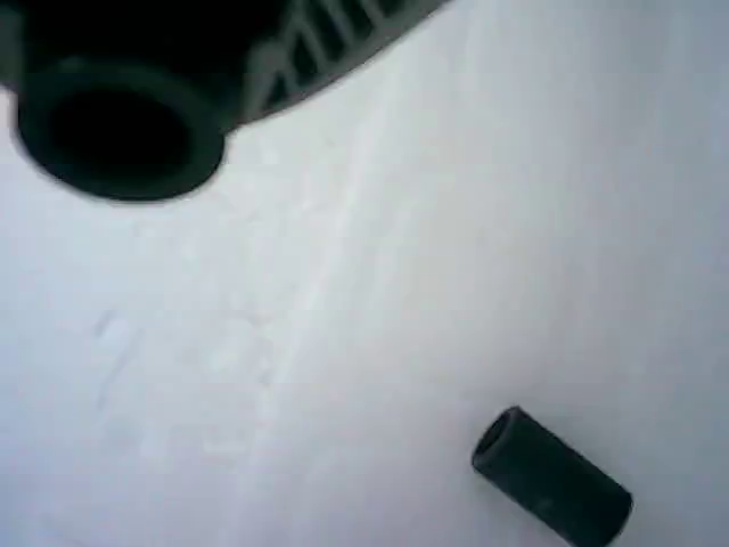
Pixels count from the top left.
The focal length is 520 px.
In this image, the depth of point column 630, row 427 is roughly 28.3 centimetres.
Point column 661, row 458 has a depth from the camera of 28.4 centimetres.
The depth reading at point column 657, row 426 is 28.4 centimetres.
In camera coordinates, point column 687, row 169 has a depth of 27.9 centimetres.
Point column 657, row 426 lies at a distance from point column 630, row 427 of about 1.5 centimetres.
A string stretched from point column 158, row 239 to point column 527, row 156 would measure 19.9 centimetres.
